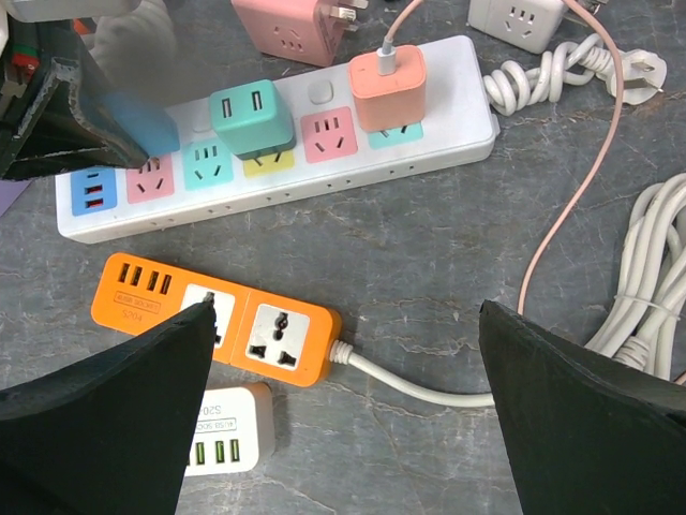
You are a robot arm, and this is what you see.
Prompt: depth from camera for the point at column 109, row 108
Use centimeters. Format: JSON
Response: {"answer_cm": 24.9}

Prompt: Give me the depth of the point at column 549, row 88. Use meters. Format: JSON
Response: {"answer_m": 0.292}

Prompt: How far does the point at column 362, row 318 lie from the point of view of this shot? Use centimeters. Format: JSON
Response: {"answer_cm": 30.5}

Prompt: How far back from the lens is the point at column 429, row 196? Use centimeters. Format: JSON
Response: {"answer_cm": 31.2}

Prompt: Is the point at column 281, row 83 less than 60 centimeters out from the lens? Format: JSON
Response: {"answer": true}

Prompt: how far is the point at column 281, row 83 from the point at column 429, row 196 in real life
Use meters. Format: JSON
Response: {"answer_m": 0.126}

